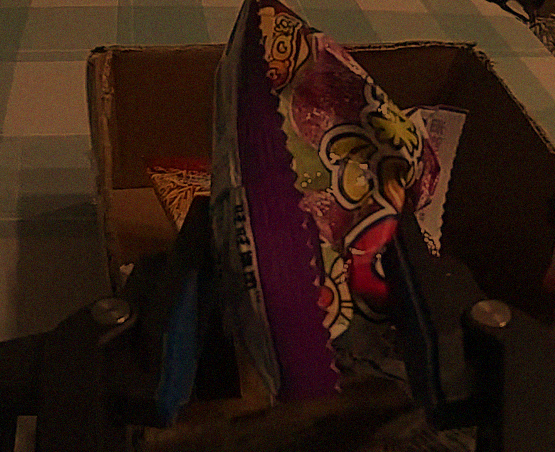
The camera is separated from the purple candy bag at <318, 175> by 0.102 meters.
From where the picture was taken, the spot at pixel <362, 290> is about 0.103 meters away.
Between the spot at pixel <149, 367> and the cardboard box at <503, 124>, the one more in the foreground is the spot at pixel <149, 367>.
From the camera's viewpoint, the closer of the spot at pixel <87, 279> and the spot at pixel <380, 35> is the spot at pixel <87, 279>.
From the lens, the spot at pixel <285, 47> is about 0.101 meters away.
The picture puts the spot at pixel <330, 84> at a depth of 0.104 meters.
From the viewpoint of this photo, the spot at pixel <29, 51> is 0.402 meters away.
